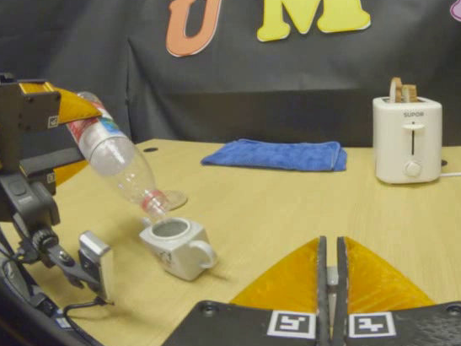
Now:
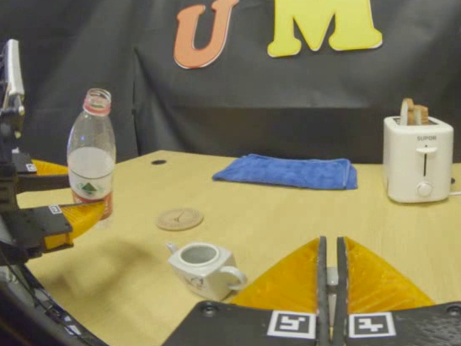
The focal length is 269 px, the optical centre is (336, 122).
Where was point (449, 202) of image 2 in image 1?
[440, 184]
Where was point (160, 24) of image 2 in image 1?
[153, 15]
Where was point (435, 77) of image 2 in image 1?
[424, 57]
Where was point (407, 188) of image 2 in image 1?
[395, 168]
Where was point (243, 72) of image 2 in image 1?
[233, 57]
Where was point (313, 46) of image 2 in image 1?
[302, 29]
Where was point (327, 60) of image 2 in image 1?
[316, 42]
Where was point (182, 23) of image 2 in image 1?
[174, 12]
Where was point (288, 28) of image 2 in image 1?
[277, 12]
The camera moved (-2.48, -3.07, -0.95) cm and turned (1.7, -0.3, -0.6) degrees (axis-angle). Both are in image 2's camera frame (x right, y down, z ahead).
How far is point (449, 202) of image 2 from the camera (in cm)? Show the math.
In image 1: (440, 184)
Lens distortion: too large to triangulate
Depth by eye: about 46.9 cm
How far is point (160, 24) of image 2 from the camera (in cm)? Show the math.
In image 1: (153, 15)
Lens distortion: too large to triangulate
Depth by eye: about 95.4 cm
